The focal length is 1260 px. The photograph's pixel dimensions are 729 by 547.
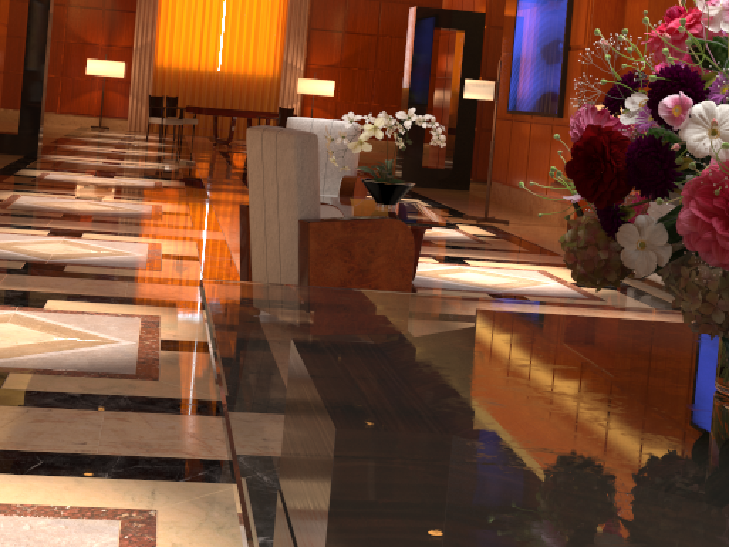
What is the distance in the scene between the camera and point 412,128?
17.3 metres

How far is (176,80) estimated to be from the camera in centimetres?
2795

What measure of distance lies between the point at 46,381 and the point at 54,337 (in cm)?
80

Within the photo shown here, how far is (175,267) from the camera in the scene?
777 centimetres

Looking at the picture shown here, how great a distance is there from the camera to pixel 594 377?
1900 millimetres

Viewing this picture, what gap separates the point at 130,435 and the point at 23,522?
0.86m

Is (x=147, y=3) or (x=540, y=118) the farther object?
(x=147, y=3)

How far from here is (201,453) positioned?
3942mm

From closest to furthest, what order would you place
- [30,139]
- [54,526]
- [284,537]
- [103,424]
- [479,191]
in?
[284,537], [54,526], [103,424], [30,139], [479,191]

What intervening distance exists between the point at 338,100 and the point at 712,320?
27.3m

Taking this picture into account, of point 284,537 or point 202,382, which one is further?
point 202,382

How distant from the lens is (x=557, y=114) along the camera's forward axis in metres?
13.2

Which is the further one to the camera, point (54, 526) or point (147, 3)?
point (147, 3)

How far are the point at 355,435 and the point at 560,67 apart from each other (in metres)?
12.1

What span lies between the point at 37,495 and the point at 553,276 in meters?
6.06

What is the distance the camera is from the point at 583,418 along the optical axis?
5.37 ft

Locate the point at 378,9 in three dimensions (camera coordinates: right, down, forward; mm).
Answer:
(331, -6065, 28516)

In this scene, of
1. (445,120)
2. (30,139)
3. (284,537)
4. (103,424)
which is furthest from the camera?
(445,120)

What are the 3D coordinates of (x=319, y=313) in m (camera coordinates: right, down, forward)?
(-0.08, 0.07, 2.23)

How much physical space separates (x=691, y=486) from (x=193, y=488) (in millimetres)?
2412

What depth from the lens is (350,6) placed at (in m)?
28.4

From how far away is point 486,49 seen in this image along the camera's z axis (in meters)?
19.3

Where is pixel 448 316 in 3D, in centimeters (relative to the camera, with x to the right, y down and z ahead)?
(15, 8, 232)
